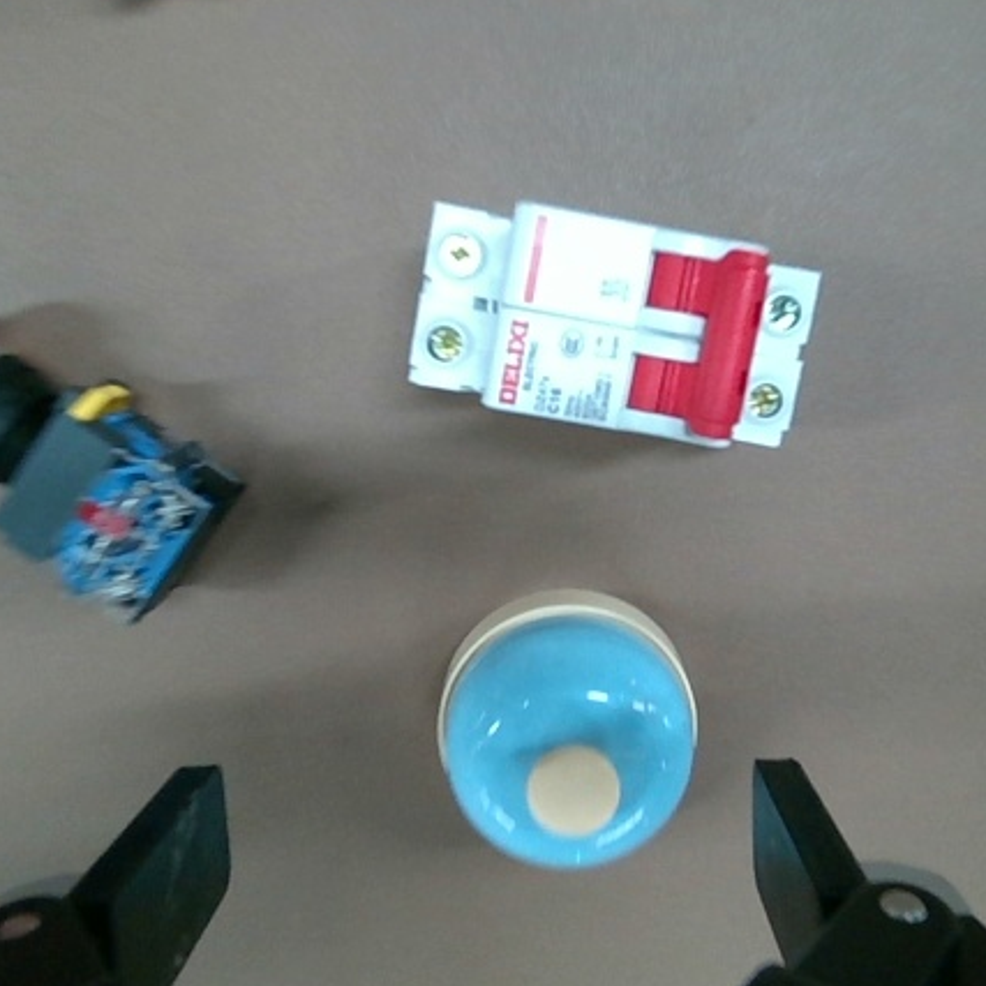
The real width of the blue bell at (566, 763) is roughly 57 millimeters.
